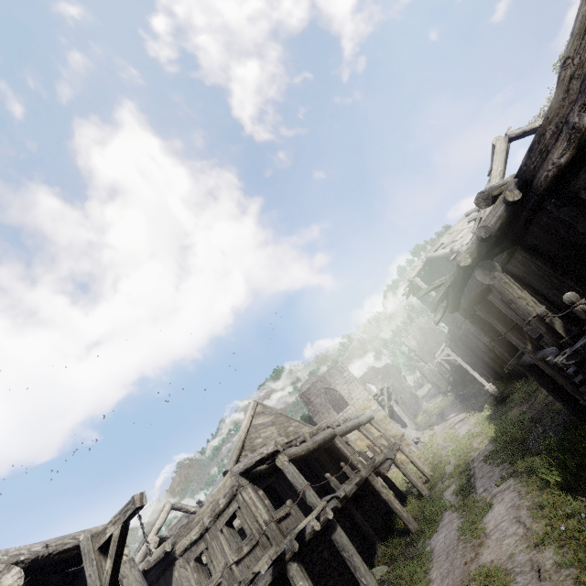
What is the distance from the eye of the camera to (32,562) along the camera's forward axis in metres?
5.90

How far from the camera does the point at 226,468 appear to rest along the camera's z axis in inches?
470

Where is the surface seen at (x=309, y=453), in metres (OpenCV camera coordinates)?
(0.70, 6.68, 12.19)

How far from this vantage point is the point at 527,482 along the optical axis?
7781mm

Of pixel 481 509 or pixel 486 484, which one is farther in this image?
pixel 486 484

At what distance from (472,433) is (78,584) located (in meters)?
19.8

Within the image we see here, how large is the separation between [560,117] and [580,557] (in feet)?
22.8

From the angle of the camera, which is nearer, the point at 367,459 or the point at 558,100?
the point at 558,100

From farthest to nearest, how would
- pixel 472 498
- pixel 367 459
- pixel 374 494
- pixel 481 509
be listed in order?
pixel 374 494
pixel 367 459
pixel 472 498
pixel 481 509

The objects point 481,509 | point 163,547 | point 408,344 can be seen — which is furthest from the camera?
point 408,344

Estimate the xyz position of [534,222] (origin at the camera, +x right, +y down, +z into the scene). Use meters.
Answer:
(6.19, -1.80, 7.52)

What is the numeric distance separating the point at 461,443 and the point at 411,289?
13460 millimetres

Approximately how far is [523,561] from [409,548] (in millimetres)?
6539

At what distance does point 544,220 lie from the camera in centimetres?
717

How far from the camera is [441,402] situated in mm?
41094

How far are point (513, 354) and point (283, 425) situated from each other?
1196 centimetres

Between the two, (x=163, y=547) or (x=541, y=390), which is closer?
(x=163, y=547)

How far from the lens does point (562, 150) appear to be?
528cm

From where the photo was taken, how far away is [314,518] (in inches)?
332

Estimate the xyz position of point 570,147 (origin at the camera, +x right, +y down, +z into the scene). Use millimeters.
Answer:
(4857, -2537, 5121)

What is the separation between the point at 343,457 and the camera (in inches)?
698

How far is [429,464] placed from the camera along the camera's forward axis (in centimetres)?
2000

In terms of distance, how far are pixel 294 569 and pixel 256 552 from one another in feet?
13.4
